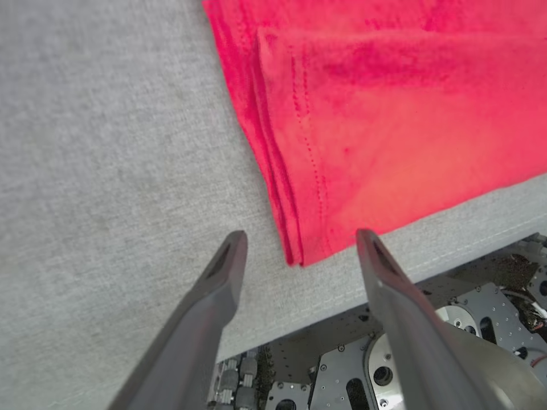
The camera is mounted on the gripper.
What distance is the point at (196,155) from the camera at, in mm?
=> 127 mm
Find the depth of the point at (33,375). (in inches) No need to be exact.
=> 5 in
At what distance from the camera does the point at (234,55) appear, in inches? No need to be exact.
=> 5 in
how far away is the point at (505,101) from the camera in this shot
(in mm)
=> 157 mm
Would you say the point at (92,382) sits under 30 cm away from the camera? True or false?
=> true
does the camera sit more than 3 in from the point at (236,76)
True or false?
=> true
